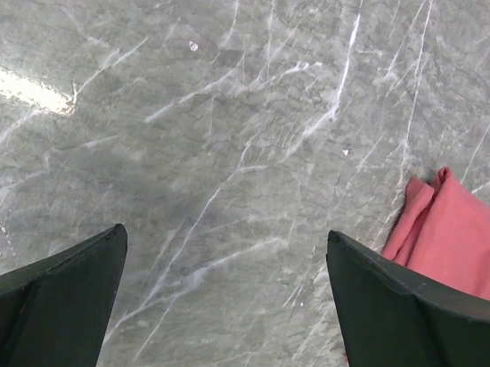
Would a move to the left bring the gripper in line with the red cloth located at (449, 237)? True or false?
false
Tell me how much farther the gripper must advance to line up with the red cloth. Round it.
15 cm
